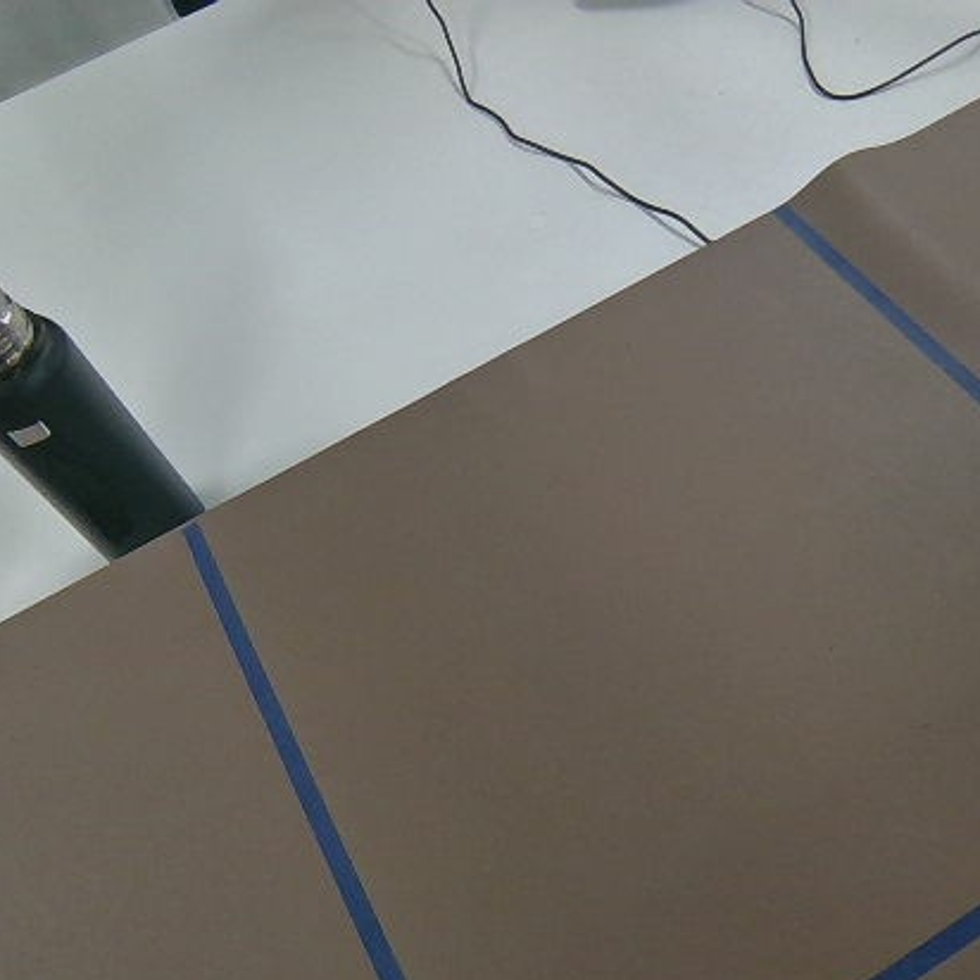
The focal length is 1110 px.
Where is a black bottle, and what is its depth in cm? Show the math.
Position in the image: (15, 374)
Edges: (2, 454), (89, 366)
Span in the image = √((89 - 2)² + (454 - 366)²) = 124 px
Physical span ≈ 6.6 cm
Depth = focal length × physical span / span in the image = 1110 × 6.6 / 124 = 59.1 cm
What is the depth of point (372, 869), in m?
0.506
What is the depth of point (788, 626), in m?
0.537
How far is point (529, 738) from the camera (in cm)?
52.7
